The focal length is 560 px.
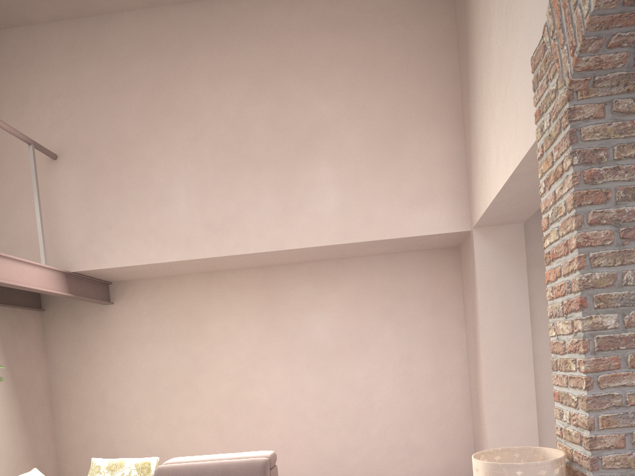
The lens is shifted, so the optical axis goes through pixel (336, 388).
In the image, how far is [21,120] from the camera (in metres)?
4.65

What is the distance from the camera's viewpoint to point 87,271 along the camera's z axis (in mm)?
4714

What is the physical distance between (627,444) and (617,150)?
111 cm

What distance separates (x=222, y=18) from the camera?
14.7 feet

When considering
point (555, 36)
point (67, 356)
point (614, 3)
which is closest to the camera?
point (614, 3)

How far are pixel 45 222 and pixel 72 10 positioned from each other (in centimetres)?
167

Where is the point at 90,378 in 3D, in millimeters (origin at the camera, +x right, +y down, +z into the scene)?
(-2379, -94, 5443)

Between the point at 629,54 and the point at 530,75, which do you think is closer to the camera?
the point at 629,54

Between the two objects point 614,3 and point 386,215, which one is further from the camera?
point 386,215

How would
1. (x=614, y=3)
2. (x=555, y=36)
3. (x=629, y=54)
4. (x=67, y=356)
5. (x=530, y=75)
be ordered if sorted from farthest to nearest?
1. (x=67, y=356)
2. (x=530, y=75)
3. (x=555, y=36)
4. (x=629, y=54)
5. (x=614, y=3)

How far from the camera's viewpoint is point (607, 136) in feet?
6.90

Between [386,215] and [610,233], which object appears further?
[386,215]

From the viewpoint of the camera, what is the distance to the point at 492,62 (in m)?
3.28

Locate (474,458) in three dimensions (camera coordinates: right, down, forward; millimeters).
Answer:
(622, 317, 2532)

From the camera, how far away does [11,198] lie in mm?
4699

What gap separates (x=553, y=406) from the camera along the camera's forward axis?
14.6 feet

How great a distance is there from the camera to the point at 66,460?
5512 millimetres

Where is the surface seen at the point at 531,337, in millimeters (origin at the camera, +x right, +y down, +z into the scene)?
(1539, -399, 4430)

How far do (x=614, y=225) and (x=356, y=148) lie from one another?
281 cm

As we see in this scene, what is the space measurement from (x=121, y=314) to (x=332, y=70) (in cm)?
287

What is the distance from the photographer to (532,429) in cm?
439

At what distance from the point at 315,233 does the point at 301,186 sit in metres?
0.39

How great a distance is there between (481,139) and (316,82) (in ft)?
5.01
